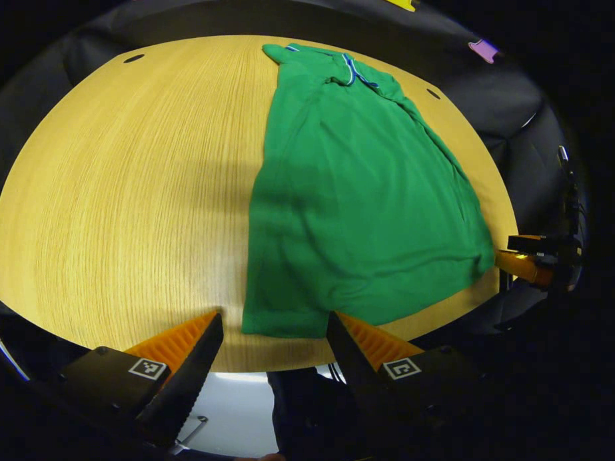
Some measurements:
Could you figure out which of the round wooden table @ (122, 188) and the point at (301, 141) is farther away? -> the point at (301, 141)
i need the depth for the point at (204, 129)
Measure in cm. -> 16 cm
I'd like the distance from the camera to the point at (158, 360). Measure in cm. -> 6 cm
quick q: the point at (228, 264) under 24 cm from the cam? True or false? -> true
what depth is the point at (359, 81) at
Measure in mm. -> 271 mm
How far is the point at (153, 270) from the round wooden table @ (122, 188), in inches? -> 3 in
